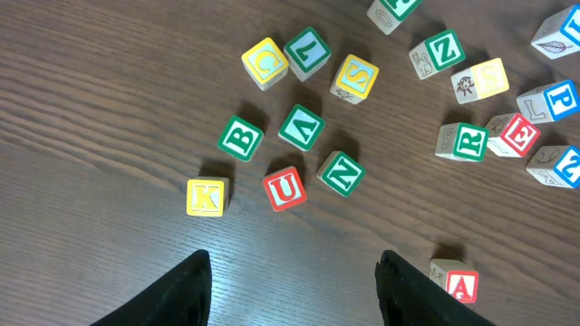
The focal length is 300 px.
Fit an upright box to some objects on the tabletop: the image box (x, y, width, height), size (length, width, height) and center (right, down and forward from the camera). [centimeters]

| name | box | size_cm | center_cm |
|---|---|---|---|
| green letter block | [410, 29, 56, 51] | [3.6, 3.0, 3.0] | [13.2, -9.8, 26.8] |
| yellow letter block | [451, 58, 58, 46] | [3.5, 3.0, 3.0] | [17.4, -7.4, 27.1] |
| red letter block | [486, 113, 54, 45] | [3.6, 3.4, 3.0] | [20.2, -2.5, 27.5] |

